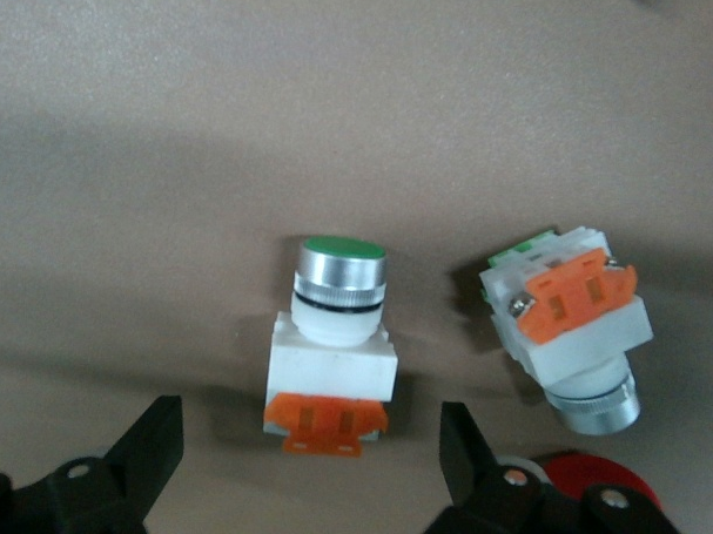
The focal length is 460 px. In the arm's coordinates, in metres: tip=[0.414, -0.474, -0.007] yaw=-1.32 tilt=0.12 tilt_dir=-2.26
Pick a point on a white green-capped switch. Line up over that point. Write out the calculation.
White green-capped switch: pixel (334, 340)
Going straight down, the gripper lands at: (312, 427)
Offset right in the picture: about 0.007 m
Offset up in the picture: about 0.045 m
Picture right, in the arm's axes = (cos(yaw), sin(yaw)) = (cos(-1.32), sin(-1.32)) = (0.248, -0.969)
Picture up, in the arm's axes = (-sin(yaw), cos(yaw)) = (0.969, 0.248)
Move = offset right * picture right + offset up * picture up = 0.007 * (0.248, -0.969) + 0.045 * (0.969, 0.248) = (0.045, 0.004) m
Goal = tip + move = (0.414, -0.474) + (0.045, 0.004) = (0.459, -0.470) m
Length of the move = sqrt(0.045^2 + 0.004^2) = 0.045 m
Lined up already (within 0.02 m)? 0.045 >= 0.02, so no
